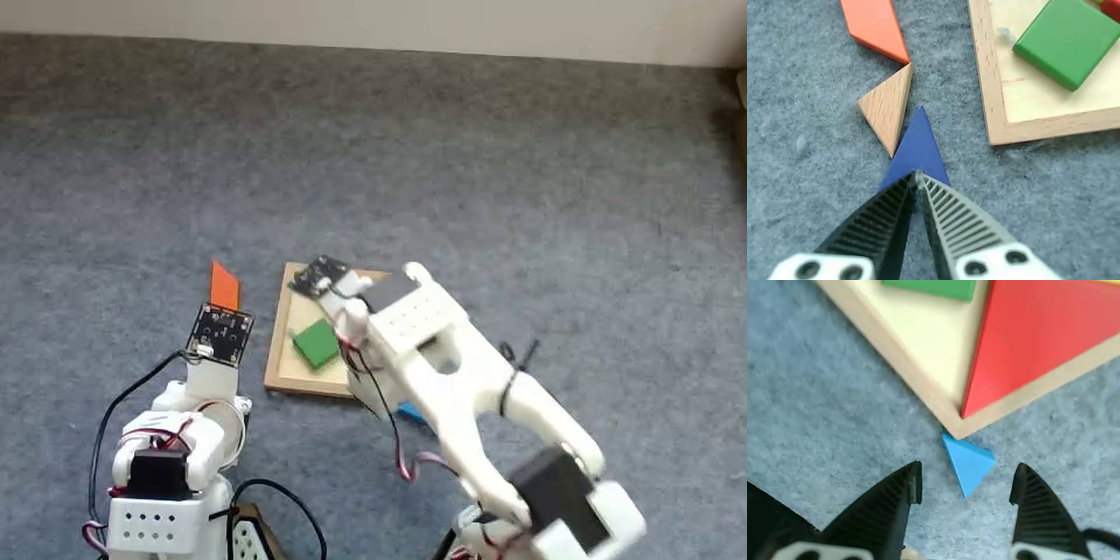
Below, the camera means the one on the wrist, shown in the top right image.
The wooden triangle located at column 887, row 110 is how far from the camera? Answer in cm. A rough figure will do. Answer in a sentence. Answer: The depth of the wooden triangle located at column 887, row 110 is 13 cm.
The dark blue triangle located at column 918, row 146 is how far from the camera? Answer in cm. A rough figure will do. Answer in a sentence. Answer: The depth of the dark blue triangle located at column 918, row 146 is 13 cm.
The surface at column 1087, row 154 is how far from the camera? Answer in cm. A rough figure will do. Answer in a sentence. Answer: The depth of the surface at column 1087, row 154 is 13 cm.
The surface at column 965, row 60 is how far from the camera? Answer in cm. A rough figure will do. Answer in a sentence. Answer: The depth of the surface at column 965, row 60 is 14 cm.
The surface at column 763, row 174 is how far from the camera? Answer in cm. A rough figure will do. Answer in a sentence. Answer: The depth of the surface at column 763, row 174 is 15 cm.
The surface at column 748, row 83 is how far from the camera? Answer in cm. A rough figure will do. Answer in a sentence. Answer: The depth of the surface at column 748, row 83 is 15 cm.
